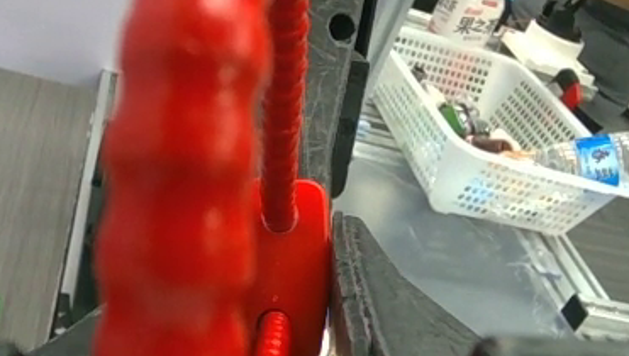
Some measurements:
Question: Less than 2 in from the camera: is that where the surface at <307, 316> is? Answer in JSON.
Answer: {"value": false}

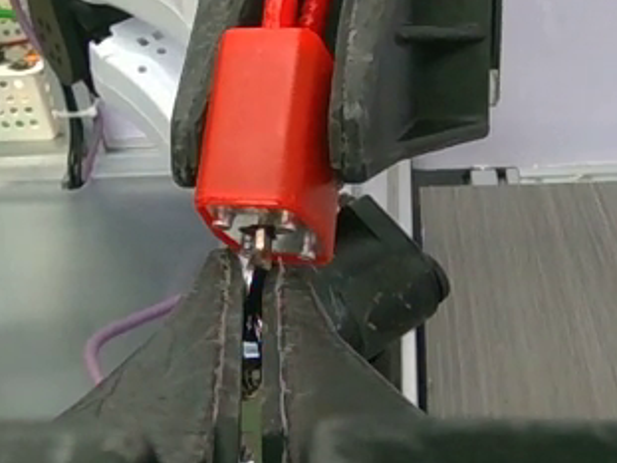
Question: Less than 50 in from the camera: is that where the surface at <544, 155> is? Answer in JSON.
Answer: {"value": true}

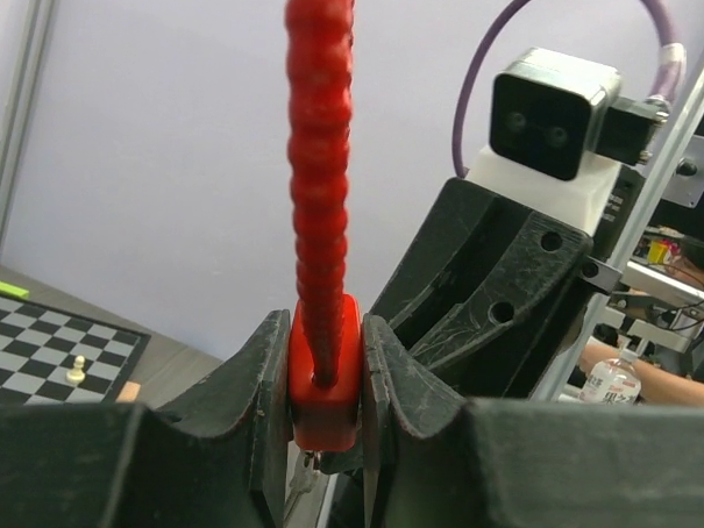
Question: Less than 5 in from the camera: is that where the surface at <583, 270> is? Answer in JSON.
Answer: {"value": false}

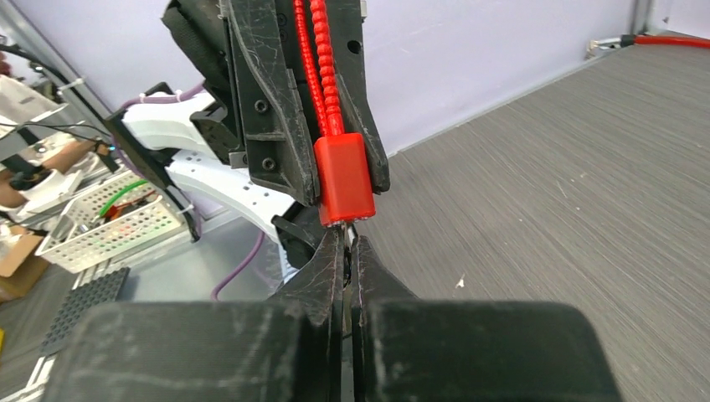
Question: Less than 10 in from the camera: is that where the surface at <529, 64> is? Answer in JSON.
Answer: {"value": false}

